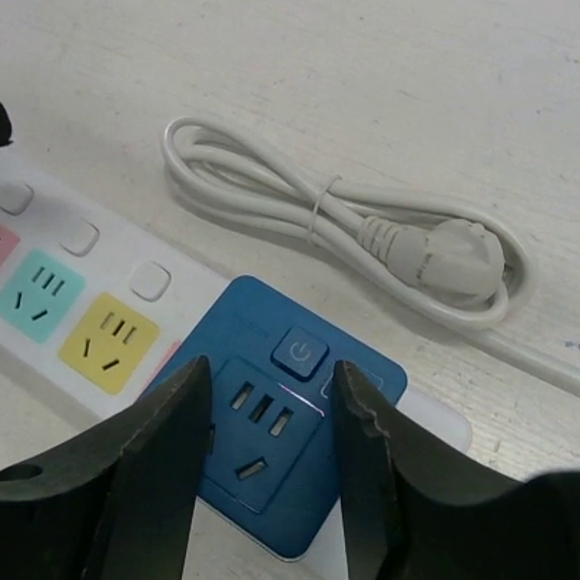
Would the NumPy slice img[:, img.shape[1] // 2:] include the power strip near (82, 307)?
Answer:
No.
If this photo were cropped to just its right half, would most of the power strip near (82, 307) survive the crop?
Answer:
No.
